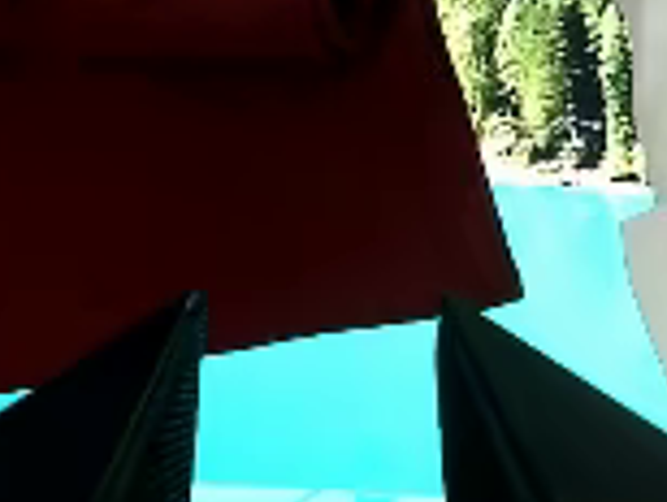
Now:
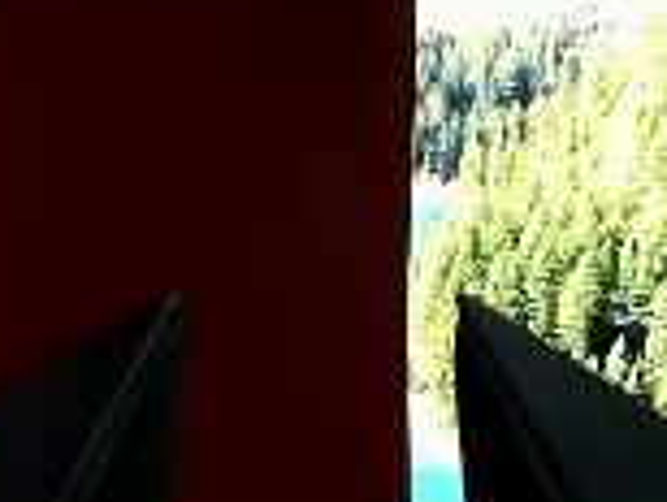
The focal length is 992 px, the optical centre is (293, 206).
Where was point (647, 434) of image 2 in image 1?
on the gripper
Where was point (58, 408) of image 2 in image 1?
on the gripper
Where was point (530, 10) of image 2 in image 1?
out of view
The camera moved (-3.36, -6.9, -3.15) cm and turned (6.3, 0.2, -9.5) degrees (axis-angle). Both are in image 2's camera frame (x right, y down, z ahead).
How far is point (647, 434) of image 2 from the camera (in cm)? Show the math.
Same point in image 1: it moves with the camera, so can't triangulate
Depth: about 14.8 cm
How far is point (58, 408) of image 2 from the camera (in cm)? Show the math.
Same point in image 1: it moves with the camera, so can't triangulate
Depth: about 14.6 cm
